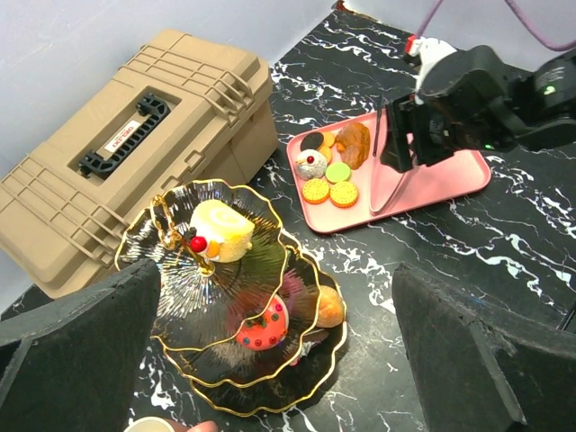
Tell me how far into the scene pixel [26, 363] sits, measured from the camera.
Options: 1.9 inches | 2.8 inches | 1.2 inches
Answer: 2.8 inches
Which object, pixel [393, 248] or pixel [370, 68], has more distance to the camera?
Options: pixel [370, 68] | pixel [393, 248]
Answer: pixel [370, 68]
Work out whether pixel [200, 211] or pixel [228, 398] is the more distant one.
Options: pixel [200, 211] | pixel [228, 398]
Answer: pixel [228, 398]
Estimate how far from the lens pixel [187, 273] is.
Options: 13.7 inches | 8.3 inches | 22.6 inches | 5.1 inches
Answer: 13.7 inches
